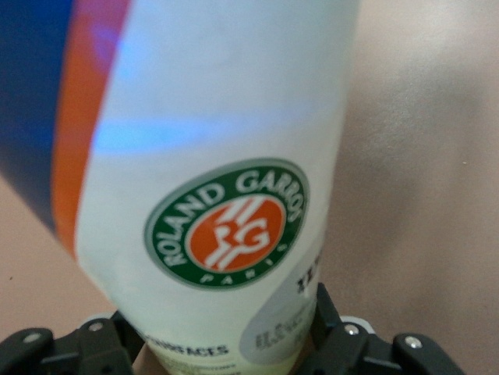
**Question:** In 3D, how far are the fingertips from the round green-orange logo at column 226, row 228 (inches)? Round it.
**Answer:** 4 in

